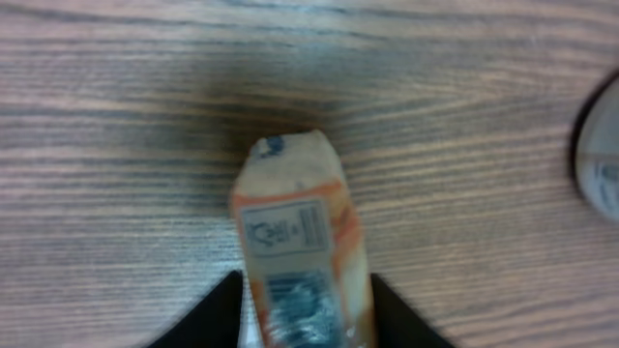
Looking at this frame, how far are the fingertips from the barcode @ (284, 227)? 3.8 centimeters
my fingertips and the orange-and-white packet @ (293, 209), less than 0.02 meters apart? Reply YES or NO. NO
